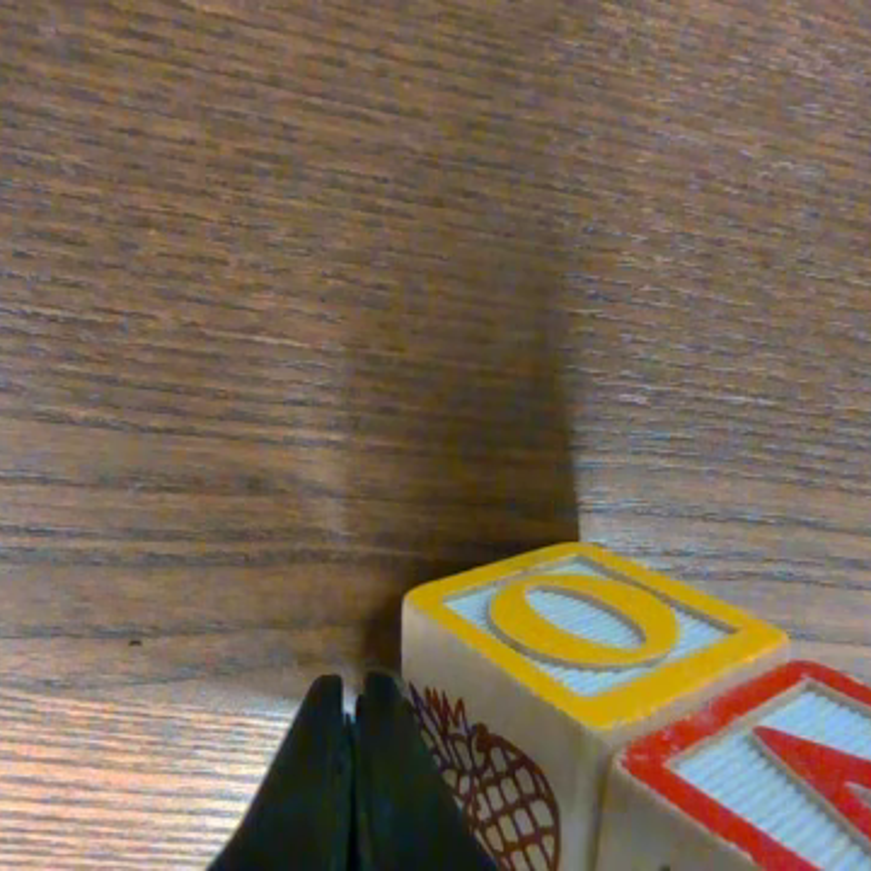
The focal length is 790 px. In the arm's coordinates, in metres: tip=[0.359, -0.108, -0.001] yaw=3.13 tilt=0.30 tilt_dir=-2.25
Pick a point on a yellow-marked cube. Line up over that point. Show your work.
Yellow-marked cube: pixel (567, 649)
Spot straight below the gripper: (344, 680)
Offset right in the image: about 0.019 m
Offset up in the image: about 0.014 m
Image right, in the arm's axes = (cos(yaw), sin(yaw)) = (cos(3.13), sin(3.13)) = (-1.000, 0.012)
Image up, in the arm's axes = (-sin(yaw), cos(yaw)) = (-0.012, -1.000)
Move = offset right * image right + offset up * image up = 0.019 * (-1.000, 0.012) + 0.014 * (-0.012, -1.000) = (-0.019, -0.014) m
New position = tip + move = (0.359, -0.108) + (-0.019, -0.014) = (0.340, -0.122) m
Length of the move = sqrt((-0.019)^2 + (-0.014)^2) = 0.024 m
Lined up already (within 0.02 m)? 0.024 >= 0.02, so no
